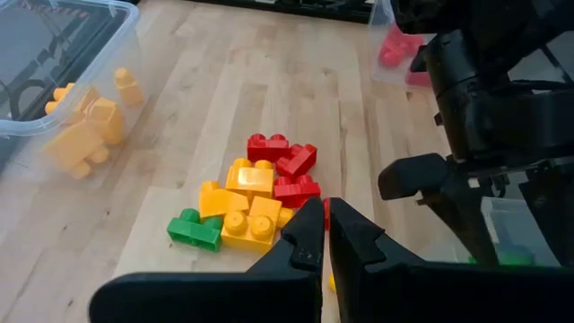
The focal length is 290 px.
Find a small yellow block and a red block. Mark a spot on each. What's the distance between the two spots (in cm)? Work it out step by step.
Small yellow block: pixel (220, 201), depth ≈ 38.1 cm
Red block: pixel (293, 193), depth ≈ 39.7 cm
Gap across the image ≈ 9.7 cm
Depth gap = 39.7 - 38.1 = 1.6 cm
Straight-line distance = √(gap across the image² + depth gap²) = √(9.7² + 1.6²) = 9.8 cm
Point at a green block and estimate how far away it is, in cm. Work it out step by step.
Pixel: (190, 232)
Edge pixels: (170, 221), (220, 235)
Size in pixels = √((220 - 170)² + (235 - 221)²) = 52 px
Real size ≈ 6.4 cm
Distance from the camera = focal length · real size / size in pixels = 290 · 6.4 / 52 = 35.7 cm
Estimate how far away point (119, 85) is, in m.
0.411
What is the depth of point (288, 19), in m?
0.719
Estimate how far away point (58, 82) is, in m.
0.492
